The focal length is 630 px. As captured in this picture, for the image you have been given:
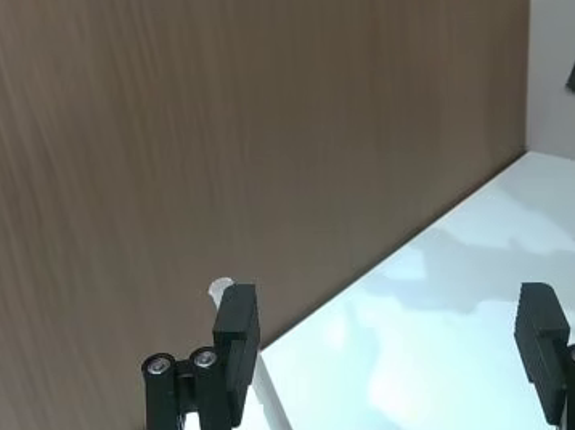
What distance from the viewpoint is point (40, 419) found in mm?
387

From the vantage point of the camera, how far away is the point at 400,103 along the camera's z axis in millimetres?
553

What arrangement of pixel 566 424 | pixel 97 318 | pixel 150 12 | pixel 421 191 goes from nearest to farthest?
pixel 566 424
pixel 150 12
pixel 97 318
pixel 421 191

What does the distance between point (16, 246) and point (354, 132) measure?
273 mm

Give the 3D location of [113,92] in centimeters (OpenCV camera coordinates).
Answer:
(-9.5, -6.8, 35.9)

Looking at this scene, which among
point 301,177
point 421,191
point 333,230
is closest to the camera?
point 301,177

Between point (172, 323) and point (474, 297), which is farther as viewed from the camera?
point (474, 297)

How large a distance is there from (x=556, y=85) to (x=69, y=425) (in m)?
0.599

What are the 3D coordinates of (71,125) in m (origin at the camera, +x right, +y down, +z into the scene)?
(-0.113, -0.048, 0.347)

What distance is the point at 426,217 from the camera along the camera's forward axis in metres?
0.641

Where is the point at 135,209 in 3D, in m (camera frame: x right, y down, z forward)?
(-0.089, -0.004, 0.390)

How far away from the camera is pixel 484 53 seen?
634 millimetres

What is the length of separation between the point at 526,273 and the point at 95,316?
359 millimetres

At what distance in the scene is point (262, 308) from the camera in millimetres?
500

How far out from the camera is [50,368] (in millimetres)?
381

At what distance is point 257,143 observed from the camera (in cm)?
44.5

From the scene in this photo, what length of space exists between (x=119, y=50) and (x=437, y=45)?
323 millimetres

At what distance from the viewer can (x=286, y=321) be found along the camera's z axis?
0.526 m

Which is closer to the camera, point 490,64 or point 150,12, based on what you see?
point 150,12

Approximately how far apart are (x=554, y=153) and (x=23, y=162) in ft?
2.018

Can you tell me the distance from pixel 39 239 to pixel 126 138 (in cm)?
7.1

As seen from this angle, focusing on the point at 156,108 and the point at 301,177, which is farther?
the point at 301,177

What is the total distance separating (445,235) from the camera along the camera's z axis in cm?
62.2
